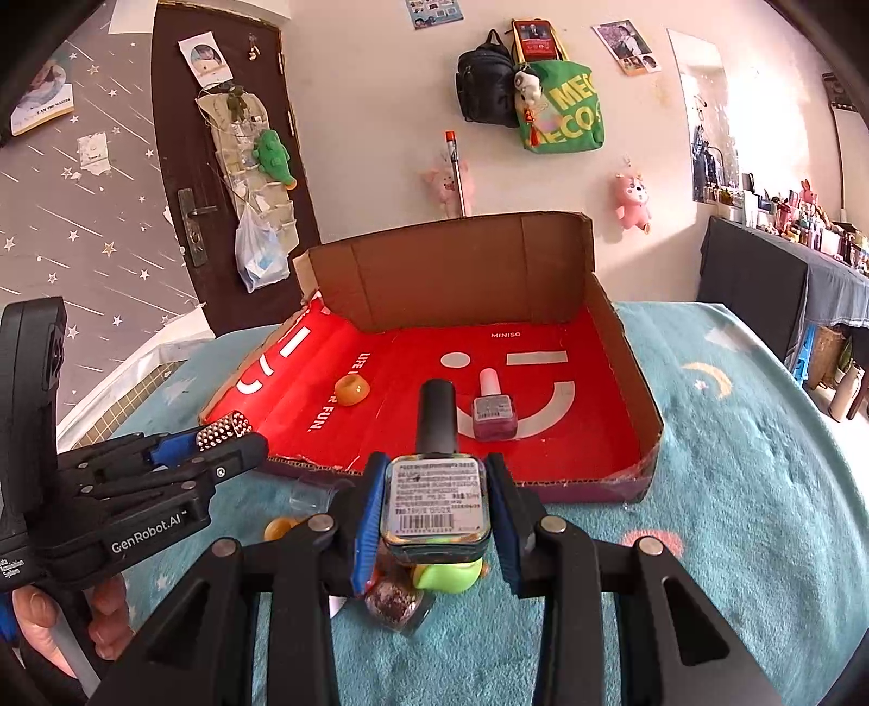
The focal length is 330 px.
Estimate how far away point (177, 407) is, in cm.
40.2
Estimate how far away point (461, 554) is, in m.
0.092
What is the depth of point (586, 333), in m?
0.334
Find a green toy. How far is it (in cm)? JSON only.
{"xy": [272, 158], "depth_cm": 91.8}
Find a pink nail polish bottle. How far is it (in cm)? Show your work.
Position in the image: (496, 422)
Edges: (472, 404), (512, 404)
Size in the image = 512 - 472 = 40 px
Actual size ≈ 3.2 cm
Depth = focal length × actual size / size in the image = 330 × 3.2 / 40 = 26.4 cm
